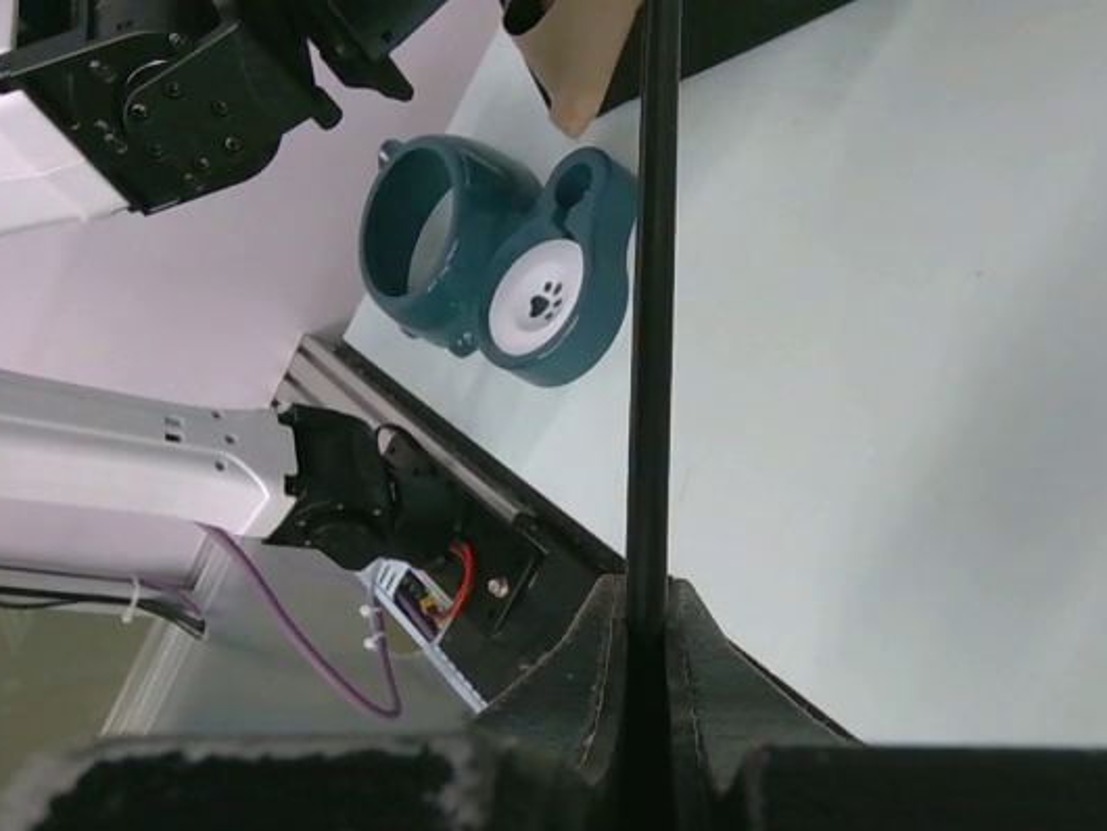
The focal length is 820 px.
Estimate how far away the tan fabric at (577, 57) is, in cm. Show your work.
Actual size ≈ 7.3 cm
Endpoints: (519, 35), (613, 71)
Size in pixels = √((613 - 519)² + (71 - 35)²) = 101 px
Depth = focal length · actual size / size in pixels = 820 · 7.3 / 101 = 59.3 cm
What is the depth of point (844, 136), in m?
0.481
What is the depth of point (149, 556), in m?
0.788
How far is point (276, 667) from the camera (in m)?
0.706
